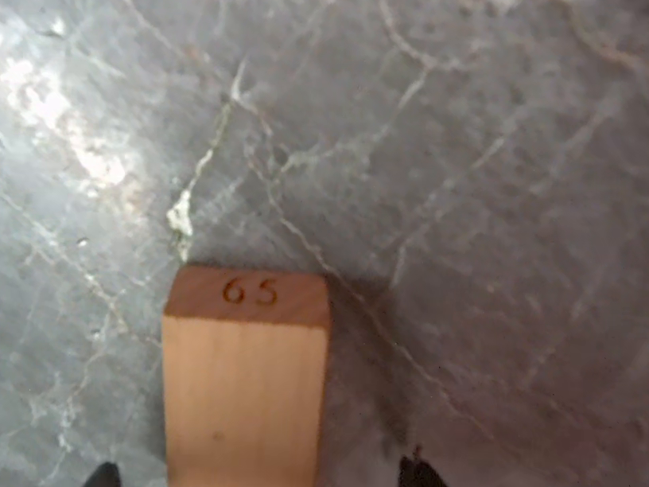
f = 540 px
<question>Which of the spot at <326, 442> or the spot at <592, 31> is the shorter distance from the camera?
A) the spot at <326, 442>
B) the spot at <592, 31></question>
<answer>B</answer>
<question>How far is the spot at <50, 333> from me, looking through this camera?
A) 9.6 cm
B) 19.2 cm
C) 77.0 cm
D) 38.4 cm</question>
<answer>A</answer>
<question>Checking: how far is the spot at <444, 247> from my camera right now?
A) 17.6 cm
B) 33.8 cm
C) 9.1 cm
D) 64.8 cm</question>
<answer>C</answer>
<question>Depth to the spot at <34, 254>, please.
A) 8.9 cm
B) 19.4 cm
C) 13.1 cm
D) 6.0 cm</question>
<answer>A</answer>
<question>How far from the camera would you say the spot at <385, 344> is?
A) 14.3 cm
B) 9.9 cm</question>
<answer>B</answer>
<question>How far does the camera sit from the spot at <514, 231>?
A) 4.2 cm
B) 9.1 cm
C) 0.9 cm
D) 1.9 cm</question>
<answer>B</answer>
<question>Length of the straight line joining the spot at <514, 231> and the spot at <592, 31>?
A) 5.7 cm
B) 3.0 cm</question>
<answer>B</answer>
